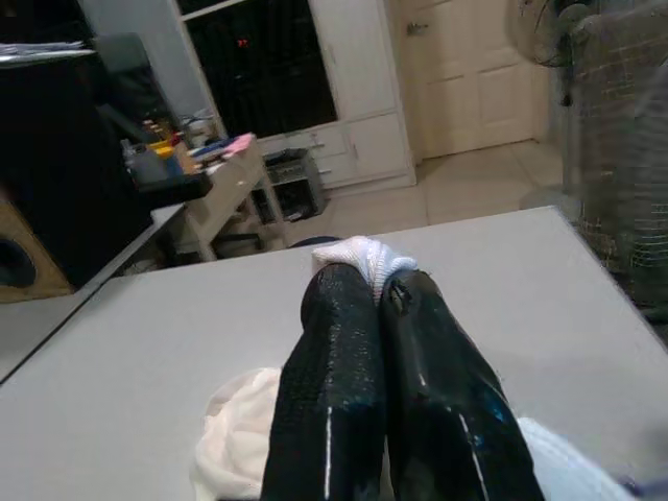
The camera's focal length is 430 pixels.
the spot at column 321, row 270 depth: 3.5 inches.
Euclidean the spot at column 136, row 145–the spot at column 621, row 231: 44.6 inches.
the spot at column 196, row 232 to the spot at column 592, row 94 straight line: 37.3 inches.
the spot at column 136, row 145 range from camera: 41.9 inches.
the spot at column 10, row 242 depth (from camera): 27.7 inches.
